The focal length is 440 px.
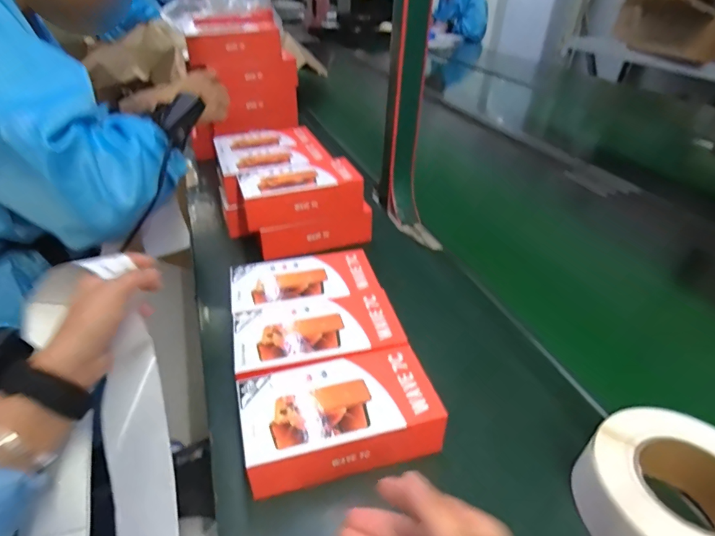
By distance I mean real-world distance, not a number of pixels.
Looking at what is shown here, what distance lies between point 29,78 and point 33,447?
331mm

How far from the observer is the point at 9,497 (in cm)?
26.9

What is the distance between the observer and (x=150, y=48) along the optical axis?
162.5cm

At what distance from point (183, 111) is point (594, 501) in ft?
1.833

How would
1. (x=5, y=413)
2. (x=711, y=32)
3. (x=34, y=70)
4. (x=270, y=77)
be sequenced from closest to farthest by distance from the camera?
1. (x=5, y=413)
2. (x=34, y=70)
3. (x=270, y=77)
4. (x=711, y=32)

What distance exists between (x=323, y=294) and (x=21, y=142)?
0.338 meters

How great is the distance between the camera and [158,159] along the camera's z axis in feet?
1.596

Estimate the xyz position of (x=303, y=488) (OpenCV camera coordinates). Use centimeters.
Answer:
(-5.0, 19.8, 39.8)

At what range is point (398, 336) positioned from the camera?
1.566 ft

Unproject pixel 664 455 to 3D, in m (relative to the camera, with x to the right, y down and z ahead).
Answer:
(0.274, 0.169, 0.418)

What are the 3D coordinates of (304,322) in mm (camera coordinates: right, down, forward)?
(-62, 61, 496)

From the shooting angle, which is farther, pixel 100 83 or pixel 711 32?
pixel 711 32

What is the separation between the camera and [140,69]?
1624 millimetres

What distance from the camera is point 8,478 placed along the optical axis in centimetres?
27.1

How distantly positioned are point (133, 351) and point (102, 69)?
183.0cm

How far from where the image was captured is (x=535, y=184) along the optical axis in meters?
2.353

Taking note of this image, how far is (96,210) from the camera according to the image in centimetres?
44.3

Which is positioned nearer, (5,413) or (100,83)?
(5,413)

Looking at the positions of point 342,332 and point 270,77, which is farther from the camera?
point 270,77

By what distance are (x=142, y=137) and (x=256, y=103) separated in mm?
476

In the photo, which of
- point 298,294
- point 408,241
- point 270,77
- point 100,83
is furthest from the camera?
point 100,83

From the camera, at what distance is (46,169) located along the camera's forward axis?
0.410 m
